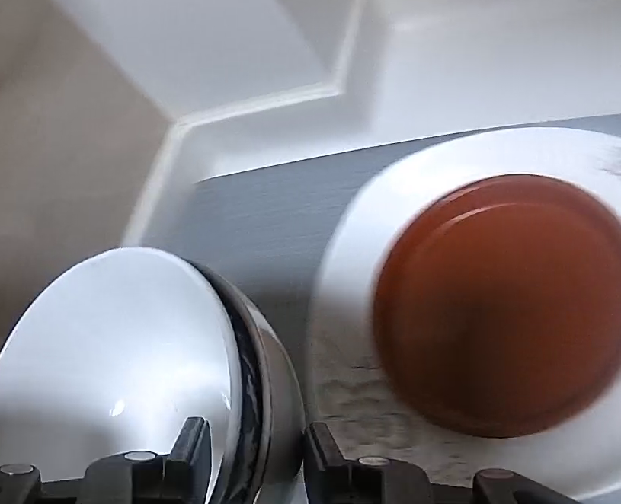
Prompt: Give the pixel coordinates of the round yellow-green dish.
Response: not in this picture

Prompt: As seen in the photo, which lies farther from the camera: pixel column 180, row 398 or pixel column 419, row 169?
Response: pixel column 419, row 169

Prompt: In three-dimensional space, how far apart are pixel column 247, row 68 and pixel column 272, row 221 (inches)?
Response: 4.4 in

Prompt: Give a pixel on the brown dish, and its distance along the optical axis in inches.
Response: column 508, row 314, 11.2 in

